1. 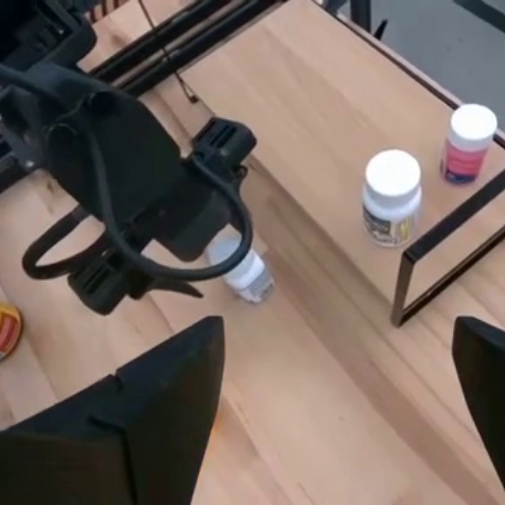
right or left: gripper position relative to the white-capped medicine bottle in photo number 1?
Left
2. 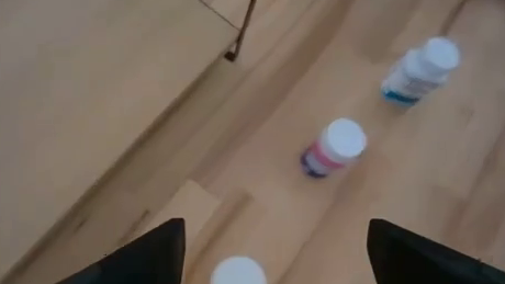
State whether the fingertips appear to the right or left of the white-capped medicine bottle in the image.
Left
